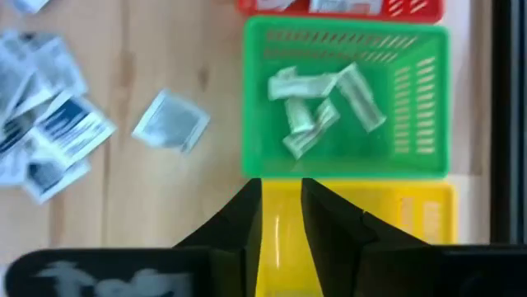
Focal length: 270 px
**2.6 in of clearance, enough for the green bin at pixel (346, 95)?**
No.

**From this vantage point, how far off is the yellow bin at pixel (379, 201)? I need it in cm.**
24.5 cm.

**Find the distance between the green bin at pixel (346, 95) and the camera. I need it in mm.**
245 mm.

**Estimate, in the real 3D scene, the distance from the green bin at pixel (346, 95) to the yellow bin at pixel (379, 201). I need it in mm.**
102 mm.

